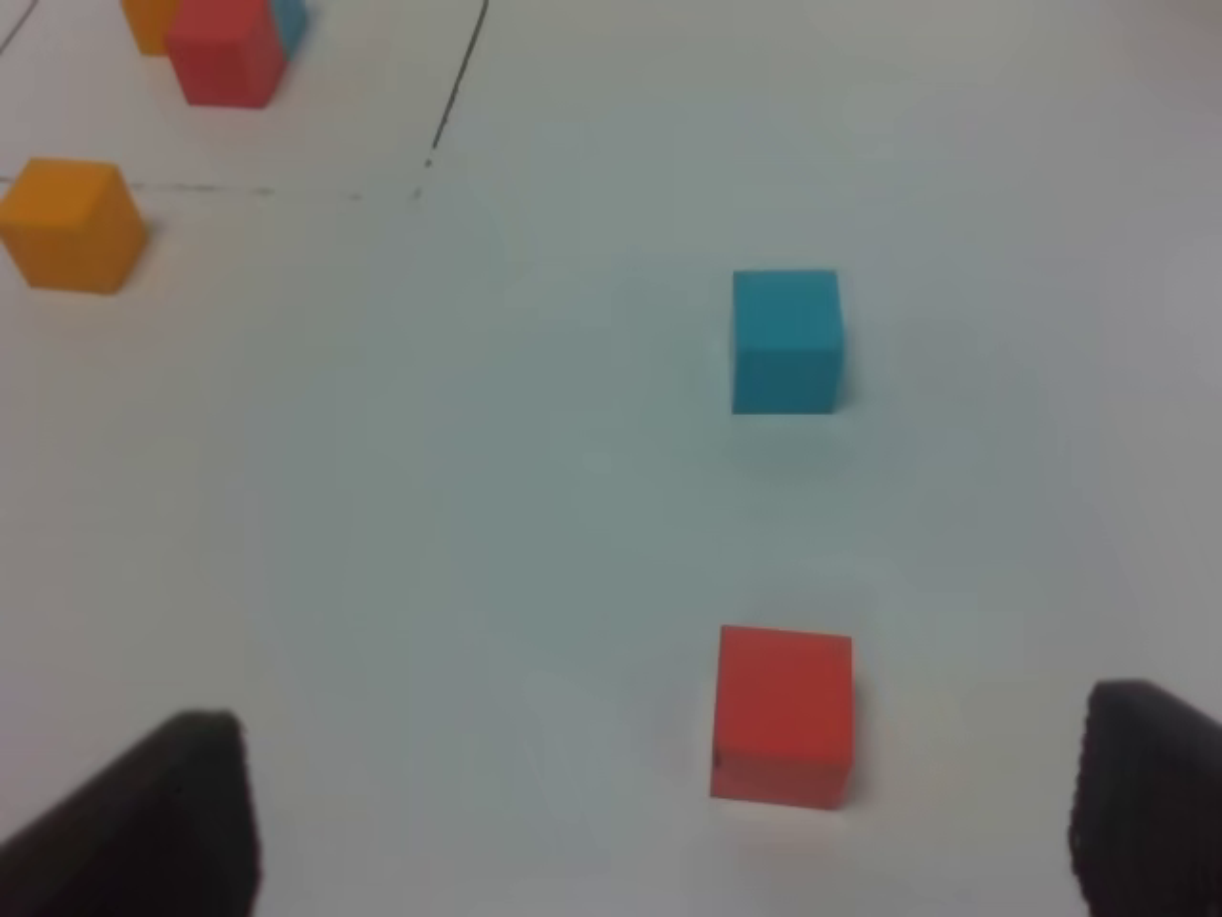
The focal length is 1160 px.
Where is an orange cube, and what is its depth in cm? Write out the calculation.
Pixel: (69, 222)
Edges: (70, 290), (77, 160)
Size in the image = √((77 - 70)² + (290 - 160)²) = 130 px
Actual size ≈ 5.3 cm
Depth = focal length · actual size / size in the image = 1160 · 5.3 / 130 = 47.3 cm
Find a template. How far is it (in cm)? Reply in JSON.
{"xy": [226, 50], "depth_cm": 54.1}
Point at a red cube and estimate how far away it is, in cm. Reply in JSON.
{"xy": [781, 717], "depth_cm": 33.2}
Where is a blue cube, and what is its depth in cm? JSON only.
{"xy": [785, 339], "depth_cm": 42.6}
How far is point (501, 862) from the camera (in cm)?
34.1
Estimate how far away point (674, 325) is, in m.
0.477
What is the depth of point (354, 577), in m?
0.399
